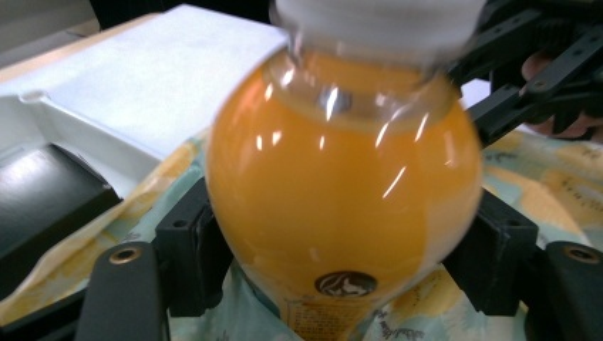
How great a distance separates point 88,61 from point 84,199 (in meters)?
0.269

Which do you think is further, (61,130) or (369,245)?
(61,130)

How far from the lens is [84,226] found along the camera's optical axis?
134 millimetres

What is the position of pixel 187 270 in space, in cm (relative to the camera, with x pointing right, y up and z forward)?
(-2.7, -2.3, 7.1)

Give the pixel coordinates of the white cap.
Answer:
(377,22)

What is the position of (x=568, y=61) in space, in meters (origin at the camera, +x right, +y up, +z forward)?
(0.119, 0.049, 0.137)

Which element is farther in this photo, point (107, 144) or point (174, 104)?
point (174, 104)

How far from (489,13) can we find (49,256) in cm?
24.8

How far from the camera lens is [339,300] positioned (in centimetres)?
6.1

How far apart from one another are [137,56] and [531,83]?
0.364 meters

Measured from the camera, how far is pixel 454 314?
5.82 inches

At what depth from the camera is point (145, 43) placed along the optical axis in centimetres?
36.6

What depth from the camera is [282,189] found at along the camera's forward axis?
0.053 metres

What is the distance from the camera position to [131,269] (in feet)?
0.198

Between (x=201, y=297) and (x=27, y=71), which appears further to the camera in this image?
(x=27, y=71)

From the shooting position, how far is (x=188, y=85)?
309 mm

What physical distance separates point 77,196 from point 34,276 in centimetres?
3.6

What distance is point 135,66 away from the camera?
0.328m
